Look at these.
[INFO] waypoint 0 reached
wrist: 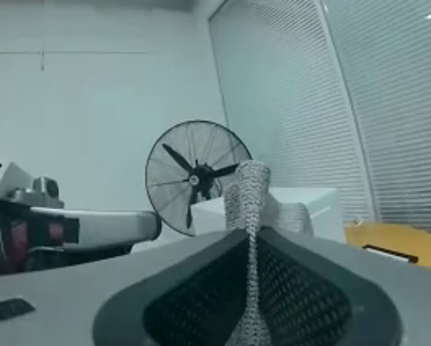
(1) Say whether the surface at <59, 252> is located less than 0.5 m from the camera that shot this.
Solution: Yep
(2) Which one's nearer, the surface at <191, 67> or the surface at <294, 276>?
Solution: surface at <294, 276>
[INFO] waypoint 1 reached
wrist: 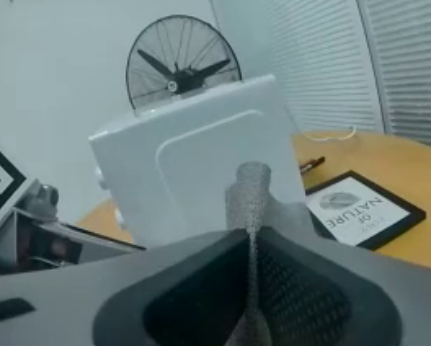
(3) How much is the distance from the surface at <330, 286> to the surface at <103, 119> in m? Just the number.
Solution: 1.741
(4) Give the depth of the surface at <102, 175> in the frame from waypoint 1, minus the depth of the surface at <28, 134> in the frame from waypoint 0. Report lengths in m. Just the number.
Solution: -1.166
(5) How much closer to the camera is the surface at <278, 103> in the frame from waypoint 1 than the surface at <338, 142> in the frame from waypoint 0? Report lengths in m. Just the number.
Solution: 0.738
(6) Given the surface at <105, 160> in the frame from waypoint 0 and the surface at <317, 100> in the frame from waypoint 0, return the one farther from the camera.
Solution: surface at <105, 160> in the frame from waypoint 0
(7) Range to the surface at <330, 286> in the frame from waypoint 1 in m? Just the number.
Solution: 0.069
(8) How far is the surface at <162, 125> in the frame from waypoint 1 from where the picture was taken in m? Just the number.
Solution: 0.340
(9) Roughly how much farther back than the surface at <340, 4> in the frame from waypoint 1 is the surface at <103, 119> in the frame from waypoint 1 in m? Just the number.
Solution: 0.998
